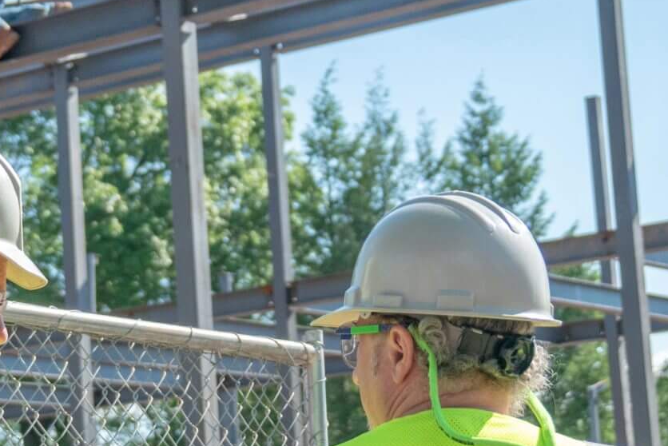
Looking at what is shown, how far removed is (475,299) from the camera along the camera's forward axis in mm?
2677

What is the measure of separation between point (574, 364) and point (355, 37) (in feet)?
87.0

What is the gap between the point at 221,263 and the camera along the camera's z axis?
37.6m

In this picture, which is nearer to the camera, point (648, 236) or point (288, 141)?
point (648, 236)

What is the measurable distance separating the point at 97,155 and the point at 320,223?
19.1 feet

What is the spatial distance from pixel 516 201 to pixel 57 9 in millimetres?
29973

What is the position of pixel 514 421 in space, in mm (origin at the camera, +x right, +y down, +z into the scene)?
(275, 305, 2597)

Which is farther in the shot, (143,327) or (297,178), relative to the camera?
(297,178)

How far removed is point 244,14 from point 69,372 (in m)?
2.76

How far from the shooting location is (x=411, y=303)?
8.80 ft

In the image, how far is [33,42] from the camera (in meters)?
11.9

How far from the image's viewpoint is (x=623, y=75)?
40.2 feet

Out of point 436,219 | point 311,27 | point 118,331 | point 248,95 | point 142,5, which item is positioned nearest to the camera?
point 436,219

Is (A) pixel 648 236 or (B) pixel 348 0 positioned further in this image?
(A) pixel 648 236

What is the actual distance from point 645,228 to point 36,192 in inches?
934

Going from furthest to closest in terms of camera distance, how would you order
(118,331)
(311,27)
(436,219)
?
(311,27) > (118,331) > (436,219)

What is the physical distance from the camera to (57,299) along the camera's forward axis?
33.3 m

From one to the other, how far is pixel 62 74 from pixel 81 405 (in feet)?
23.6

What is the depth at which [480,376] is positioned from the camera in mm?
2652

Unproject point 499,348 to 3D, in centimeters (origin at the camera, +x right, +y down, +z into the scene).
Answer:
(26, 20, 267)

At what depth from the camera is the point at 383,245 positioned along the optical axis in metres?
2.74

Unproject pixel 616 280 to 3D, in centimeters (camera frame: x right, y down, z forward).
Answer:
(390, 80, 2368)

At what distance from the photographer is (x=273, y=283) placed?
47.9 ft
